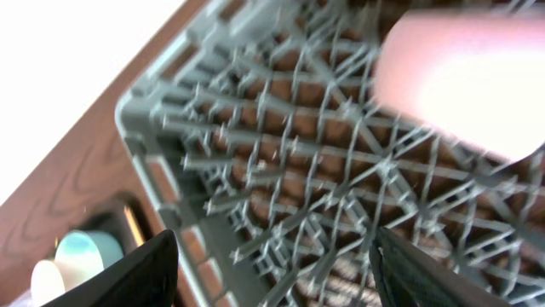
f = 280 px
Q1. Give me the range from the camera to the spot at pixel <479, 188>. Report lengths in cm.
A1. about 24.8 centimetres

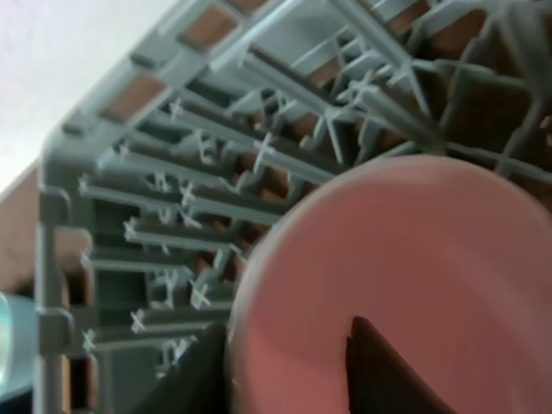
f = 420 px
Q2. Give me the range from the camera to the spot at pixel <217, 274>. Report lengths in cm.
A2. about 31.3 centimetres

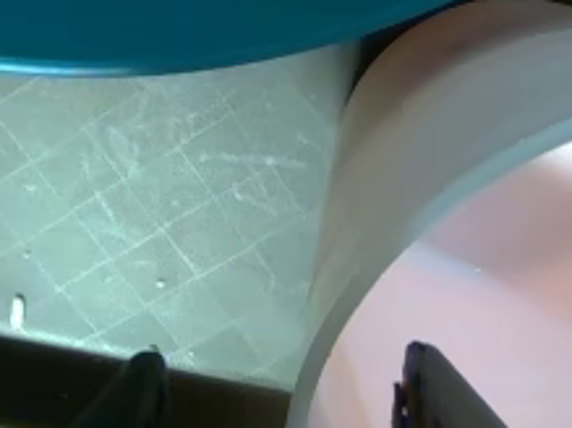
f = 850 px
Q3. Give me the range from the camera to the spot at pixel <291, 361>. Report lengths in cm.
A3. about 18.0 centimetres

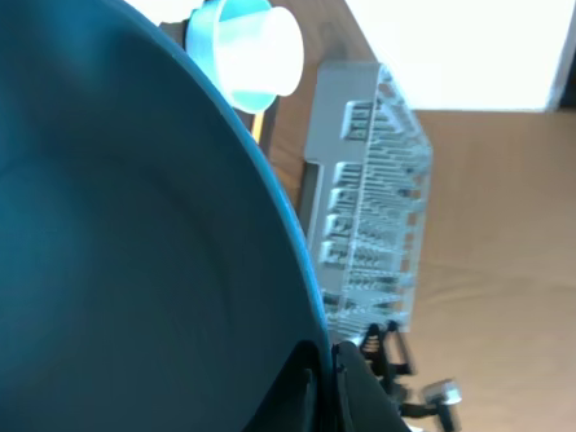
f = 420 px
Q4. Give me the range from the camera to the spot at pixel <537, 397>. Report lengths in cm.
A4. about 89.2 centimetres

